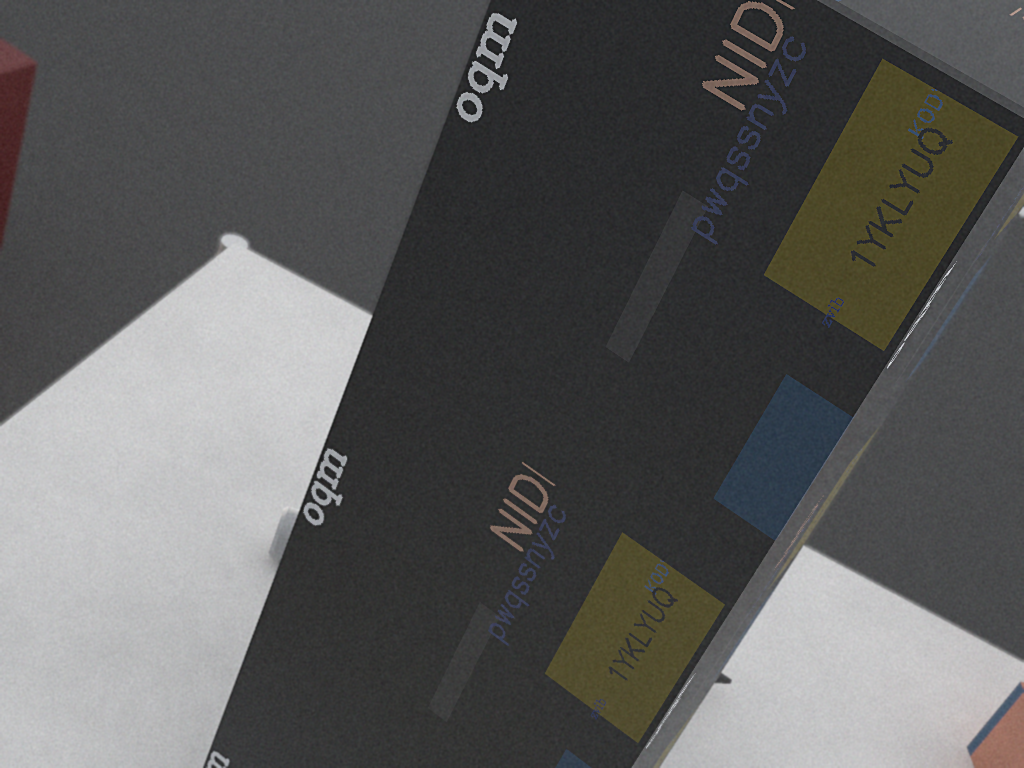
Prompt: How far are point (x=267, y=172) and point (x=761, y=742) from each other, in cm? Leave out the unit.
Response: 306.6

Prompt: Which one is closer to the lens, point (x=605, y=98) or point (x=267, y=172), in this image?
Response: point (x=605, y=98)

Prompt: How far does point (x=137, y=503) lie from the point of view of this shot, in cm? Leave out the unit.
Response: 37.3

